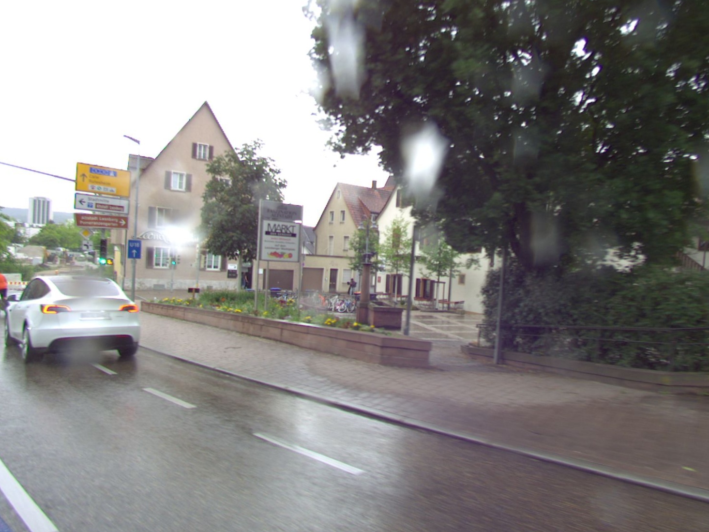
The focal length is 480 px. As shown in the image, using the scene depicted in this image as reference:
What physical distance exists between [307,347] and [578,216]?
578cm

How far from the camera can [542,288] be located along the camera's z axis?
33.0ft

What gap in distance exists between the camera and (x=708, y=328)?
633 centimetres

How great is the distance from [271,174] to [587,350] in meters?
17.2

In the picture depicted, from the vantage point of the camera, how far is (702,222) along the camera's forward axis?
855 cm

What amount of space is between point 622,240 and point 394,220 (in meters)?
28.2

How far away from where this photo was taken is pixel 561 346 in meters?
9.22

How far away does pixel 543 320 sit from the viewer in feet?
31.8

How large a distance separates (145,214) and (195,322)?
86.2 feet

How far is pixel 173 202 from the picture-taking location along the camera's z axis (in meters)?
40.3

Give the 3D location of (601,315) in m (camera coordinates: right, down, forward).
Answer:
(4.22, 0.83, 8.16)

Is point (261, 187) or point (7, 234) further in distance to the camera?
point (7, 234)

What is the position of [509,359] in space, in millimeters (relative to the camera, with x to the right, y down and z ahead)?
(3337, 1946, 10283)

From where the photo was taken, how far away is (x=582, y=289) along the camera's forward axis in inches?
340

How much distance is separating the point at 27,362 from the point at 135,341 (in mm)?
1803

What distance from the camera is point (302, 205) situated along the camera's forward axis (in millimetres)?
15312

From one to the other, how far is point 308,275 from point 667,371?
40.4 m

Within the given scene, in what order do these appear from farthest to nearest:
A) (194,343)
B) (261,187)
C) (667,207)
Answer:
1. (261,187)
2. (194,343)
3. (667,207)

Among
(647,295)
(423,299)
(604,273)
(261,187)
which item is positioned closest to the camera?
(647,295)

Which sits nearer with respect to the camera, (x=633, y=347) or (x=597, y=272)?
(x=633, y=347)

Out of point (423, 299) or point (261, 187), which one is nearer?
point (261, 187)

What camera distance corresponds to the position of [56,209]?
20.3 metres

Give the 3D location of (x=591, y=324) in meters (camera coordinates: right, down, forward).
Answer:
(4.13, 0.99, 8.34)
